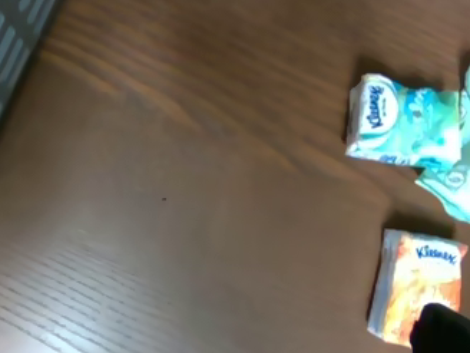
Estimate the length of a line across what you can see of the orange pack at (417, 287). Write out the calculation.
Physical size: about 7.5 cm
Edges: (406, 346), (428, 235)
Apparent size = sqrt((428 - 406)^2 + (346 - 235)^2) = 113 px
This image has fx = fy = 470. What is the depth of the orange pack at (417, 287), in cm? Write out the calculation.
Distance = focal length * physical size / apparent size = 470 * 7.5 / 113 = 31.2 cm
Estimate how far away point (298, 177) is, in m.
0.337
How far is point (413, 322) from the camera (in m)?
0.304
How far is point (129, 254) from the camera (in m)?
0.330
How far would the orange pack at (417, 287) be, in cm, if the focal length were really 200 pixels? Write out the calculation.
Distance = focal length * physical size / apparent size = 200 * 7.5 / 113 = 13.3 cm
